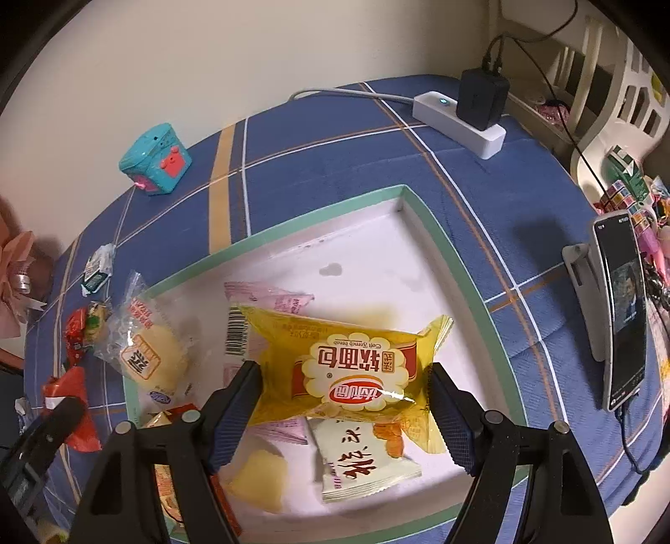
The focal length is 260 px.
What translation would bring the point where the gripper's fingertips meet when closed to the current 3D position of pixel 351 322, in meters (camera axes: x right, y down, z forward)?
(0.007, -0.017, 0.053)

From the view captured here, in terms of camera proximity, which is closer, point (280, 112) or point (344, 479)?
point (344, 479)

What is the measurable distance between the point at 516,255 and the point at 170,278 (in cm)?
30.2

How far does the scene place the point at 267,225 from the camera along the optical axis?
224 millimetres

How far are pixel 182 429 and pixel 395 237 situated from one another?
0.190m

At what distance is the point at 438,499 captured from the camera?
0.125m

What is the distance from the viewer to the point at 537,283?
0.554 ft

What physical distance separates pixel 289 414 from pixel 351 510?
110 mm

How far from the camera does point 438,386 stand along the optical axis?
0.090 metres

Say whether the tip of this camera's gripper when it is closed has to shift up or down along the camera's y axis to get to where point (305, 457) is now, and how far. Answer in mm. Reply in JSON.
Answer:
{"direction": "down", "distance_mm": 76}

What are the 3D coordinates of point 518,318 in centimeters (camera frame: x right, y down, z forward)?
(13.7, 1.8, 16.3)

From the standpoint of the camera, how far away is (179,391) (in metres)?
0.167

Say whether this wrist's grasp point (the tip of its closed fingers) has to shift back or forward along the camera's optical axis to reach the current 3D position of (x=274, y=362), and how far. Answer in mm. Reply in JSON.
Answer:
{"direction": "back", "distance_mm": 23}

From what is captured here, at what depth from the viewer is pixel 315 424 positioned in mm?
144

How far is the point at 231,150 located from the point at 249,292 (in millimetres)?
246

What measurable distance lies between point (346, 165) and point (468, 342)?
0.653ft

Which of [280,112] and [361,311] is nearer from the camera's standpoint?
[361,311]

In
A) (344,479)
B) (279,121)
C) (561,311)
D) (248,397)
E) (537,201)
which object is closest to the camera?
(248,397)

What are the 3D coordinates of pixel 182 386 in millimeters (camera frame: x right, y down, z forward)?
(-127, 74, 171)

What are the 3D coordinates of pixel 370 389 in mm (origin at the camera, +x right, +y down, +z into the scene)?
(12, 37, 95)

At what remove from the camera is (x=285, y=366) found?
0.102 meters

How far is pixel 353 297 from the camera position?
18.8 cm

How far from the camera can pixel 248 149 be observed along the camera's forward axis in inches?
10.98

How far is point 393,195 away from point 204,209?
0.204 metres

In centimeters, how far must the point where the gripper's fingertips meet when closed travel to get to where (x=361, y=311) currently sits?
6.1

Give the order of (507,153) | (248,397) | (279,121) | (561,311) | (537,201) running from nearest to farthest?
(248,397) < (561,311) < (537,201) < (507,153) < (279,121)
